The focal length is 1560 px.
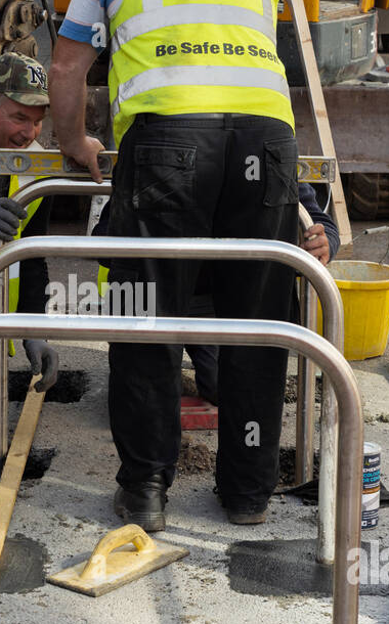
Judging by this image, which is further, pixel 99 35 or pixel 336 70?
pixel 336 70

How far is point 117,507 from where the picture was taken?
197 inches

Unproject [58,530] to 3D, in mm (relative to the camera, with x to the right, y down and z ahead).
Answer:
(-430, 694, 4929)

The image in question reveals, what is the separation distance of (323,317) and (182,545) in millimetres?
938

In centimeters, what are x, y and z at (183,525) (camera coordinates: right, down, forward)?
(-3, 69, 501)

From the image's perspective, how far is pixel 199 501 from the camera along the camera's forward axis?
5.22m

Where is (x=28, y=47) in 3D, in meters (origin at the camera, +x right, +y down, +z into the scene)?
(-0.89, -1.41, 8.31)

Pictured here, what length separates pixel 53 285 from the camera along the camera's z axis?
706cm

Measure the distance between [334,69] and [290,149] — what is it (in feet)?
16.7

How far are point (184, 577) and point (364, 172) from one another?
4798 millimetres

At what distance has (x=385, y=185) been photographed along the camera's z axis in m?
9.32

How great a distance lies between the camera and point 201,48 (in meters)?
4.80

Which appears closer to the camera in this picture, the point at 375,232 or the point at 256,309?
the point at 256,309

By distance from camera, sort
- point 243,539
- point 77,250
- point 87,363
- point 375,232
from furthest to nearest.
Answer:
point 375,232, point 87,363, point 243,539, point 77,250

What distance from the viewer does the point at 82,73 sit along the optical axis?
5121mm

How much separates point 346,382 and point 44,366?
7.04 ft

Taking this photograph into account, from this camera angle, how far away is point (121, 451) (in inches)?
195

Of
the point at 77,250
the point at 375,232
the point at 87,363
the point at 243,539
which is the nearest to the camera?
the point at 77,250

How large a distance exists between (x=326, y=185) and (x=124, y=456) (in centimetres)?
351

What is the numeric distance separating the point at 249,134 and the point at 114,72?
0.48 meters

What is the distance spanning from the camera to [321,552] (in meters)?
4.70

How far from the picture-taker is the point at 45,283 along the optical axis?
18.9 ft

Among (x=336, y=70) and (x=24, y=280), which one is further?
(x=336, y=70)
